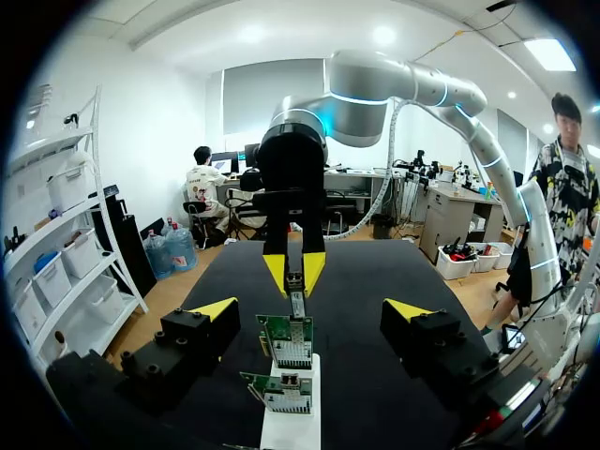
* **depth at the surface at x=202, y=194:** 76.3 in
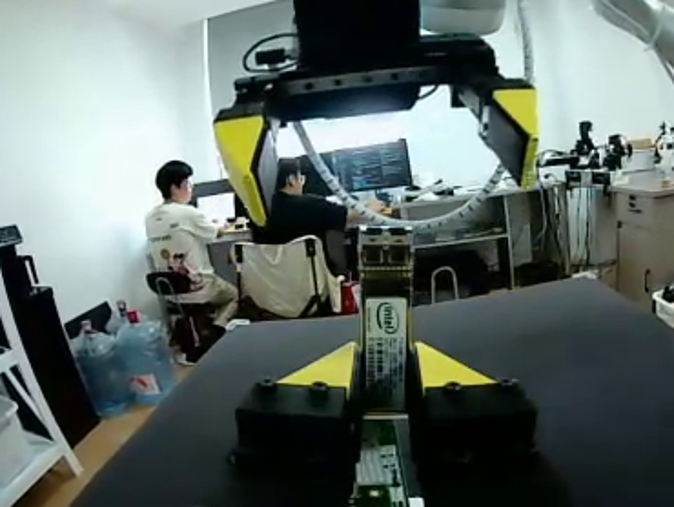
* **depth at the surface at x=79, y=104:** 78.2 in
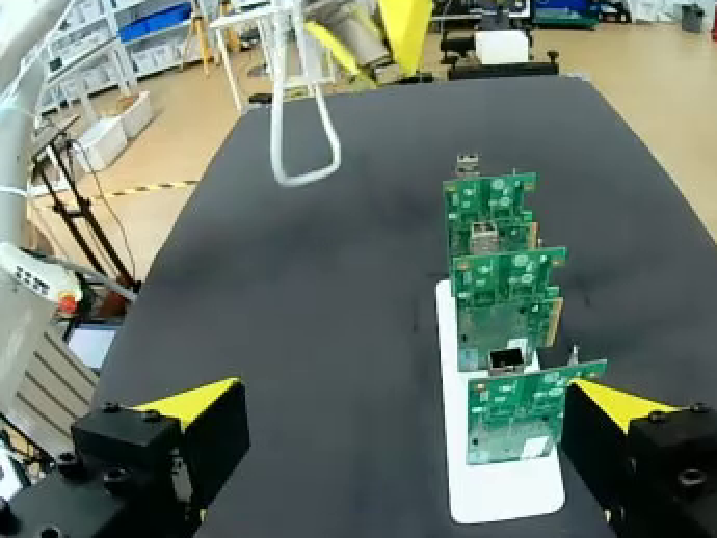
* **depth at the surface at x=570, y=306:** 14.4 in
